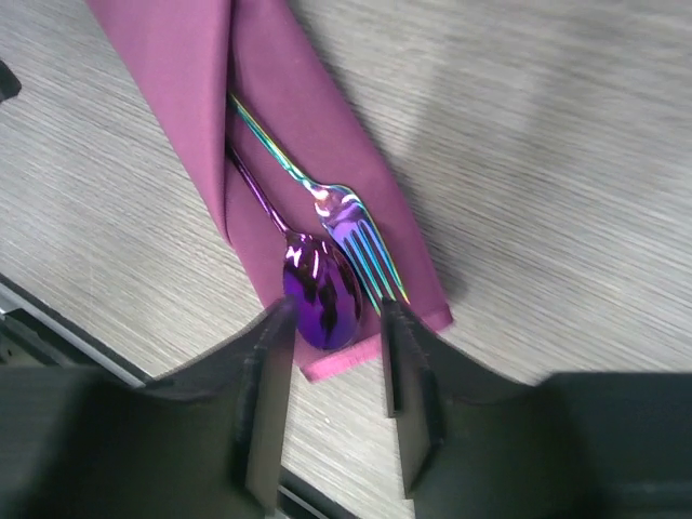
lens-to-point (545, 91) distance: 147 mm
range to point (436, 74): 160 mm
point (187, 119) range from camera: 186 mm
farther from camera (point (114, 108) vs point (57, 355)): Point (57, 355)
est. distance point (187, 119) to point (634, 167): 177 mm
